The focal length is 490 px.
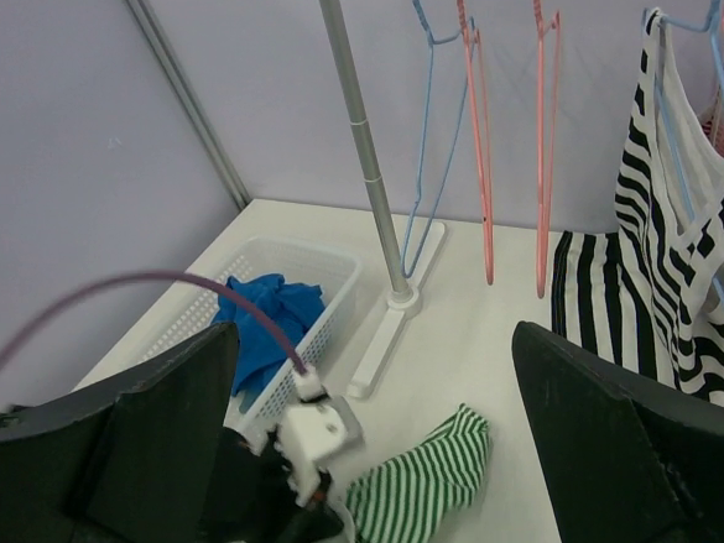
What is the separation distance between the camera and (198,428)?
0.12 m

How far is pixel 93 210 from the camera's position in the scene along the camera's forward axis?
0.89 metres

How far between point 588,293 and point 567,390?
2.208 feet

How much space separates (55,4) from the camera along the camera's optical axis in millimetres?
780

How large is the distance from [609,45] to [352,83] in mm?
333

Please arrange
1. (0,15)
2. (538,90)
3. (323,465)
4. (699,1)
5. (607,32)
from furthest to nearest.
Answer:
(0,15), (538,90), (607,32), (699,1), (323,465)

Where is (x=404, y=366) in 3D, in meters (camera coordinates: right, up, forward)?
(0.062, -0.140, 0.711)

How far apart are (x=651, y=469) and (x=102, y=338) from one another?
1.04 metres

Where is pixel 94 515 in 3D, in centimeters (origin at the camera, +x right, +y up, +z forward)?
(-4.2, -3.8, 7.7)

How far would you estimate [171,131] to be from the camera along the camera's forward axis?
100.0 centimetres

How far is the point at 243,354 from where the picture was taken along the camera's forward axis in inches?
27.21

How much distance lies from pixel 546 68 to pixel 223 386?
658 millimetres

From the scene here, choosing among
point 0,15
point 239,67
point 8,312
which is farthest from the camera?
point 239,67

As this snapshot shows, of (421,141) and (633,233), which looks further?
(421,141)

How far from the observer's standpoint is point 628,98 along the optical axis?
62.2 centimetres

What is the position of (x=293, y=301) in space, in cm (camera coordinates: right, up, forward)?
(-10.2, -4.5, 73.6)

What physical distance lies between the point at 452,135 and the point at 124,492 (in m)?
0.78

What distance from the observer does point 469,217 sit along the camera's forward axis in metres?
0.91

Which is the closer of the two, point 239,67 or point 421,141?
point 421,141

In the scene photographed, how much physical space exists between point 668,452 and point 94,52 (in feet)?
3.32

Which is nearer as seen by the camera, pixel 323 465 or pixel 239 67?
pixel 323 465

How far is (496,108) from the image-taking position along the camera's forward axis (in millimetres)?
720

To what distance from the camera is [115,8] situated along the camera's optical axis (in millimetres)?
862
